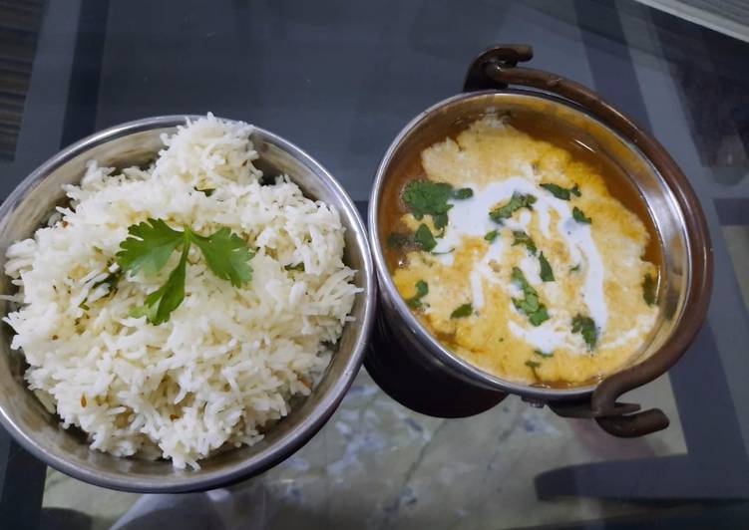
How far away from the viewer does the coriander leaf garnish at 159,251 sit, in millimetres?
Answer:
The coriander leaf garnish at 159,251 sits about 351 millimetres away.
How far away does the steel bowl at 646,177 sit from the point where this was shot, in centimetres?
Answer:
I'd say 42 centimetres.
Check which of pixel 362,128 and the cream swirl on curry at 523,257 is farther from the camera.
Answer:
It would be pixel 362,128.
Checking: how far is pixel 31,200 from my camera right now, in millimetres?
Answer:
Estimated at 372 millimetres.
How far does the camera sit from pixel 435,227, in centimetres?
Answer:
41 centimetres.
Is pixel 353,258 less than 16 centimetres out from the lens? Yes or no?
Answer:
No
